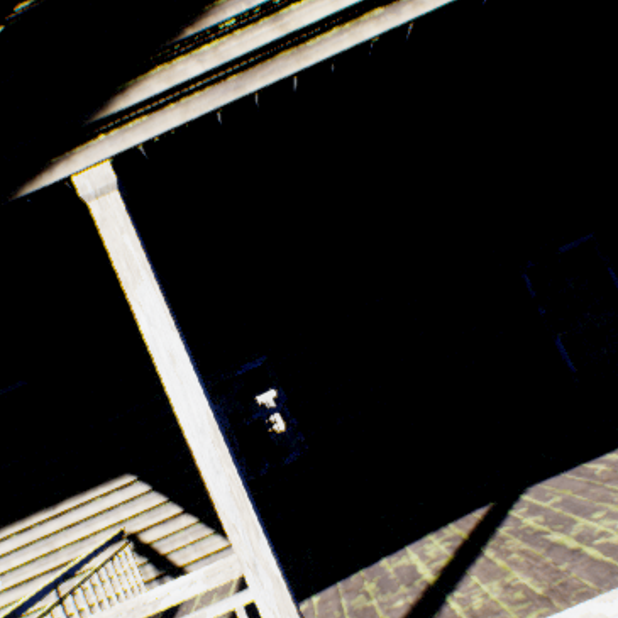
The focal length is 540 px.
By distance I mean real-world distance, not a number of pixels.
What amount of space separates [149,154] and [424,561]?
4008mm

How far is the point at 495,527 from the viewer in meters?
4.89

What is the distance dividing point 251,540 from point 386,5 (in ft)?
10.5

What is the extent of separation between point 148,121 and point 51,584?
4.62m

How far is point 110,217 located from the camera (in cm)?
318

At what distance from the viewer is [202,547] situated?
751 centimetres

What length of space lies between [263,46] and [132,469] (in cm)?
628

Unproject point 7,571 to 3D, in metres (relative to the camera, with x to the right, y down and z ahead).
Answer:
(-4.51, 3.92, 7.31)

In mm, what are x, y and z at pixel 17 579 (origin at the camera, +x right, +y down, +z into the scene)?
(-4353, 4041, 7298)

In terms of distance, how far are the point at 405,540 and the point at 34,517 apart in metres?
5.53

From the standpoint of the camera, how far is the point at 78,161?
3.23 metres

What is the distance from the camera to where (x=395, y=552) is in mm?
5229

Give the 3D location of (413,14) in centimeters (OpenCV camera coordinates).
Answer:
(59, -171, 347)

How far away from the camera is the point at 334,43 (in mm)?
3419

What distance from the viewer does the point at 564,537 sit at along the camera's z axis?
4.16 meters

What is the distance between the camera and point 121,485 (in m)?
7.62

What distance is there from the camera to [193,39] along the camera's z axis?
3396 millimetres
